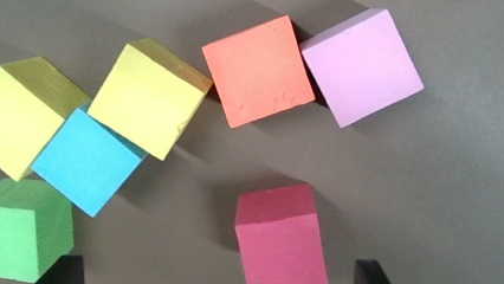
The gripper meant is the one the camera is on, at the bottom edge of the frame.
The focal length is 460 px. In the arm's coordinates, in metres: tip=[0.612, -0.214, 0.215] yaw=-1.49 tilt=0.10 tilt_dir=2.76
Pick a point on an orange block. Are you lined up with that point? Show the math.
Orange block: at (257, 68)
Going straight down, the gripper lands at: (248, 136)
Offset right in the picture ≈ 0.010 m
Offset up in the picture ≈ 0.062 m
Picture right, in the arm's axes = (cos(yaw), sin(yaw)) = (cos(-1.49), sin(-1.49)) = (0.081, -0.997)
Picture up, in the arm's axes = (-sin(yaw), cos(yaw)) = (0.997, 0.081)
Move = offset right * picture right + offset up * picture up = 0.010 * (0.081, -0.997) + 0.062 * (0.997, 0.081) = (0.063, -0.005) m
Goal = tip + move = (0.612, -0.214) + (0.063, -0.005) = (0.675, -0.219) m
Distance to move = sqrt(0.063^2 + (-0.005)^2) = 0.063 m
Lined up (within 0.02 m)? 0.063 >= 0.02, so no
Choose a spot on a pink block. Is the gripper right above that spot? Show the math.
Pink block: at (277, 219)
Going straight down, the gripper lands at: (248, 136)
Offset right in the picture ≈ 0.023 m
Offset up in the picture ≈ -0.048 m
Picture right, in the arm's axes = (cos(yaw), sin(yaw)) = (cos(-1.49), sin(-1.49)) = (0.081, -0.997)
Picture up, in the arm's axes = (-sin(yaw), cos(yaw)) = (0.997, 0.081)
Move = offset right * picture right + offset up * picture up = 0.023 * (0.081, -0.997) + (-0.048) * (0.997, 0.081) = (-0.046, -0.027) m
Goal = tip + move = (0.612, -0.214) + (-0.046, -0.027) = (0.566, -0.241) m
Distance to move = sqrt((-0.046)^2 + (-0.027)^2) = 0.053 m
Lined up (within 0.02 m)? 0.053 >= 0.02, so no
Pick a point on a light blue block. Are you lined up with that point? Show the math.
Light blue block: at (88, 160)
Going straight down, the gripper lands at: (248, 136)
Offset right in the picture ≈ -0.113 m
Offset up in the picture ≈ -0.003 m
Picture right, in the arm's axes = (cos(yaw), sin(yaw)) = (cos(-1.49), sin(-1.49)) = (0.081, -0.997)
Picture up, in the arm's axes = (-sin(yaw), cos(yaw)) = (0.997, 0.081)
Move = offset right * picture right + offset up * picture up = -0.113 * (0.081, -0.997) + (-0.003) * (0.997, 0.081) = (-0.012, 0.112) m
Goal = tip + move = (0.612, -0.214) + (-0.012, 0.112) = (0.600, -0.102) m
Distance to move = sqrt((-0.012)^2 + 0.112^2) = 0.113 m
Lined up (within 0.02 m)? 0.113 >= 0.02, so no
